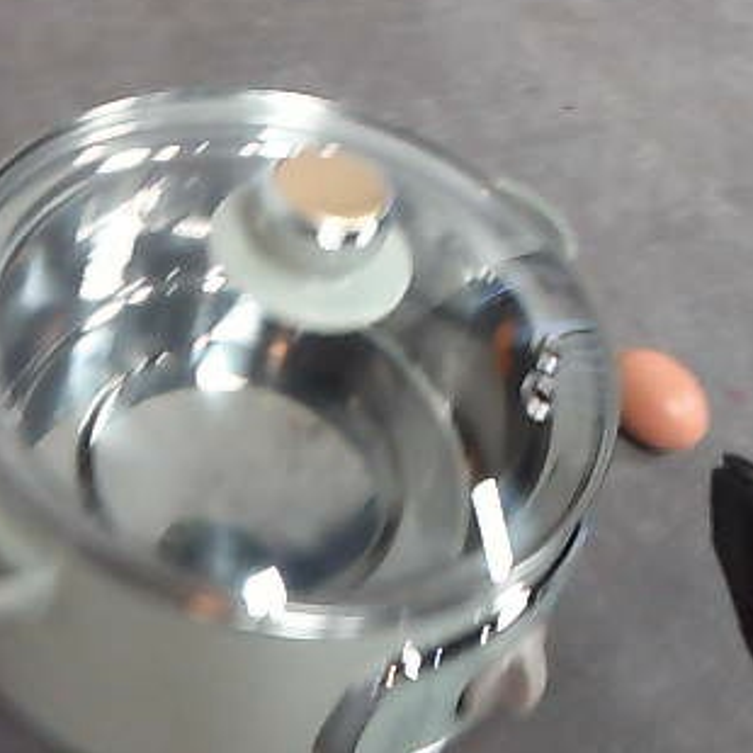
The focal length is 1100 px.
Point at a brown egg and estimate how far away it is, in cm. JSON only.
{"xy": [661, 394], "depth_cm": 55.8}
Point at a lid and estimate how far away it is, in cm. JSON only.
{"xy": [258, 348], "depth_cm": 50.3}
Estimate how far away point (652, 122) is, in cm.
80.2
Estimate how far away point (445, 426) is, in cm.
47.7
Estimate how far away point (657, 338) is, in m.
0.636
